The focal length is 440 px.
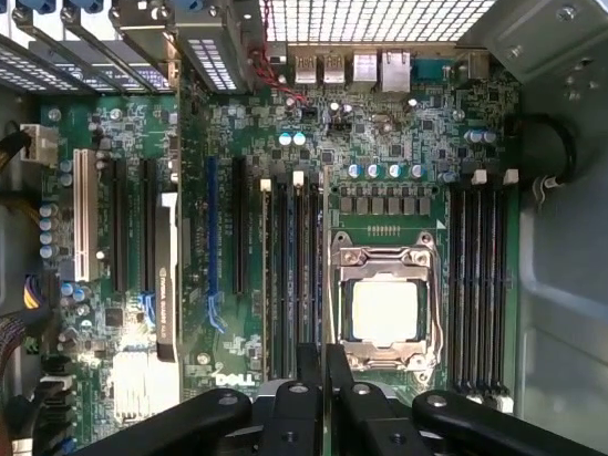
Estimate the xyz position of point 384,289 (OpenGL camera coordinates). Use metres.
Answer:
(0.053, -0.040, -0.289)

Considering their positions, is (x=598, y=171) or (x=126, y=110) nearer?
(x=598, y=171)

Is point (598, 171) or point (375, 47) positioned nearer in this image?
point (598, 171)

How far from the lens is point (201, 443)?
0.090 m

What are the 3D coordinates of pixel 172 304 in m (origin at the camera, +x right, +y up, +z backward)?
(-0.068, -0.040, -0.222)

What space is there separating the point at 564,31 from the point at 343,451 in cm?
18.7

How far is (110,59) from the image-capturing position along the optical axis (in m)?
0.219

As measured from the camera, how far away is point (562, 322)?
0.253 metres

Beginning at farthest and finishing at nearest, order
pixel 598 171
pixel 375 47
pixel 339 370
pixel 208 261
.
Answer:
pixel 208 261 → pixel 375 47 → pixel 598 171 → pixel 339 370

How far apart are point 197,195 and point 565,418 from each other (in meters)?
0.243

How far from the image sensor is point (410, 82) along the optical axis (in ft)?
0.945

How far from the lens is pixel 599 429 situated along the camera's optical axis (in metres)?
0.220

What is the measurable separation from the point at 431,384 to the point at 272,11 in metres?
0.250

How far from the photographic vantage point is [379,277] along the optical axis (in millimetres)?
290

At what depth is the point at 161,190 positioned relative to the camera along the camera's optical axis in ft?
0.943

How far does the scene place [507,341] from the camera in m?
0.297

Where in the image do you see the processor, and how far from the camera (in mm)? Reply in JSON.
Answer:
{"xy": [384, 309], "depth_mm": 289}

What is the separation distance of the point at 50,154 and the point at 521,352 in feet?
1.108
